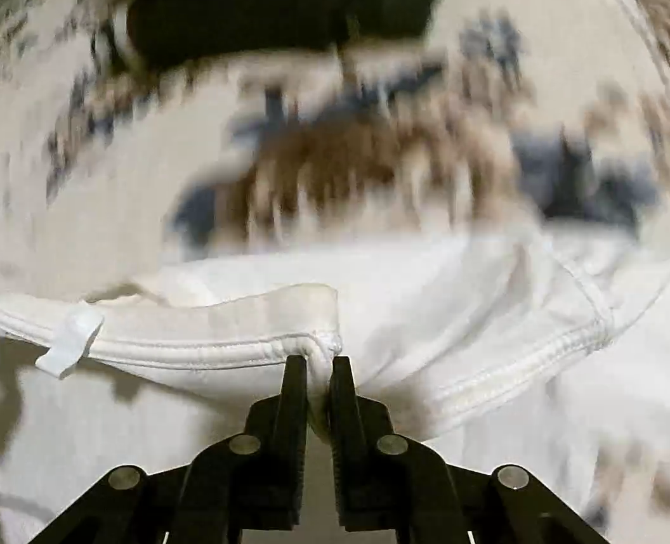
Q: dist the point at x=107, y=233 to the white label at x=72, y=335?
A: around 110 mm
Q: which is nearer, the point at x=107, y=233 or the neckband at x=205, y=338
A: the neckband at x=205, y=338
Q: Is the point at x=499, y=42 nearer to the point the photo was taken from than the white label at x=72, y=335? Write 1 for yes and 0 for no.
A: 0
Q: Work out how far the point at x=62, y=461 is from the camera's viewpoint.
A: around 193 mm
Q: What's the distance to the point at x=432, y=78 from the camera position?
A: around 231 mm
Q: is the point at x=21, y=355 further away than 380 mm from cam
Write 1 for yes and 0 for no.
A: 0
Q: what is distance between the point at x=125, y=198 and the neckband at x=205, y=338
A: around 160 mm
